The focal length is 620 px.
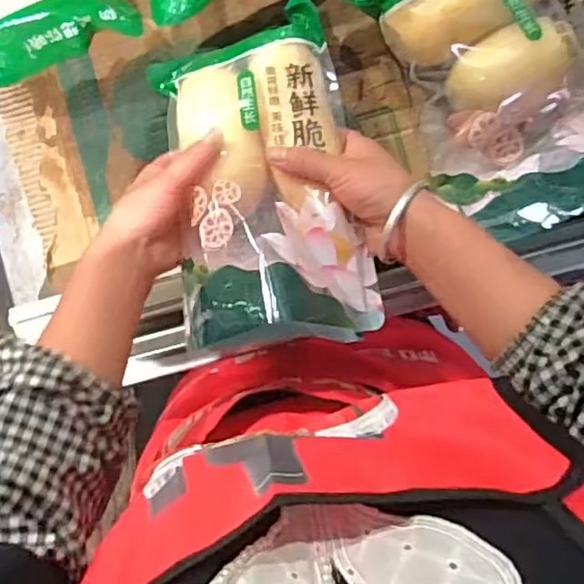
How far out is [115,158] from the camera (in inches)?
22.32

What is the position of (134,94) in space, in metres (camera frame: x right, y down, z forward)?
(-0.154, -0.195, 0.567)

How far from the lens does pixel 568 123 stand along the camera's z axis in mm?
528

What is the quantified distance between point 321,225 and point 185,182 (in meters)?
0.105

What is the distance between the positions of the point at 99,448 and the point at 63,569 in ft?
0.235

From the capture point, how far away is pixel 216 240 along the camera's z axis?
0.443 meters

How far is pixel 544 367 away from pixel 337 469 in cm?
16.5

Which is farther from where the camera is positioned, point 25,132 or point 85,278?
point 25,132

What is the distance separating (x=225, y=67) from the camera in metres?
0.495

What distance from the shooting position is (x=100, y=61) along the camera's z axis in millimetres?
549

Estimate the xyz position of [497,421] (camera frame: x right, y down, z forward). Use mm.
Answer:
(91, 56, 323)

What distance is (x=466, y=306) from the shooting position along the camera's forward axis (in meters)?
0.428

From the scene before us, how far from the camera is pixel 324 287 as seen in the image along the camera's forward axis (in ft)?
1.451

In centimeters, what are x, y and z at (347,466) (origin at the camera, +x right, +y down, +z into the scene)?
(2.0, 7.1, 28.7)

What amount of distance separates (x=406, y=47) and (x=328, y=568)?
39.8cm

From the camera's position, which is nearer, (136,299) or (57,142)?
(136,299)

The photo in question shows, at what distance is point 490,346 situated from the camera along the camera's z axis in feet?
1.393

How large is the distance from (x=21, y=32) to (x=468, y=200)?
1.342 feet

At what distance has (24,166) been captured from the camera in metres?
0.569

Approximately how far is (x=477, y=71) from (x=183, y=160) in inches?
9.44
